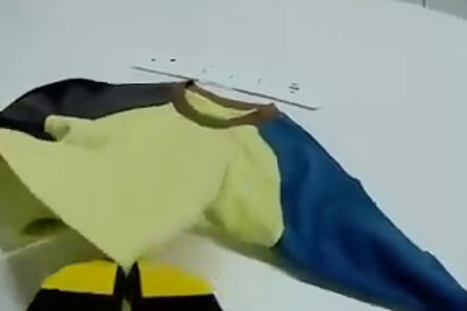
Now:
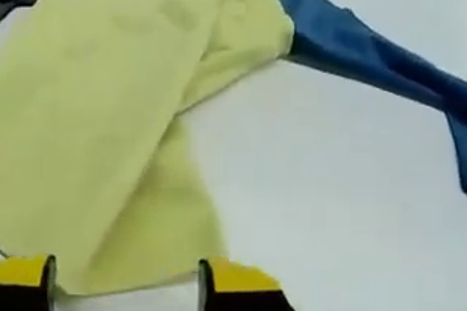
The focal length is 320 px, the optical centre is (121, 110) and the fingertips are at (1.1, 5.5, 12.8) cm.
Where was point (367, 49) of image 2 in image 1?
[364, 250]
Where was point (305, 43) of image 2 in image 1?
[298, 241]
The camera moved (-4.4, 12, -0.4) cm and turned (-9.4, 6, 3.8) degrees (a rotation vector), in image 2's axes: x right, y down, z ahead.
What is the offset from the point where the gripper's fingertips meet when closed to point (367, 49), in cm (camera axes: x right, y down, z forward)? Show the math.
Match in image 1: (364, 250)
Lens distortion: too large to triangulate
Depth ~ 22.4 cm
Right of the camera ~ 22.4 cm
Down from the camera ~ -5.6 cm
From the fingertips = (right, down, depth) - fingertips = (22.4, -5.6, 22.4) - (1.1, 5.5, 12.8) = (21.3, -11.1, 9.6) cm
If I closed now, would that point be between the fingertips? no
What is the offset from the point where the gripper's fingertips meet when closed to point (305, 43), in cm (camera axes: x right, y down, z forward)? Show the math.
Match in image 1: (298, 241)
Lens distortion: too large to triangulate
Depth ~ 23.9 cm
Right of the camera ~ 15.9 cm
Down from the camera ~ -5.8 cm
From the fingertips = (right, down, depth) - fingertips = (15.9, -5.8, 23.9) - (1.1, 5.5, 12.8) = (14.8, -11.3, 11.1) cm
If I closed now, would that point be between the fingertips? no
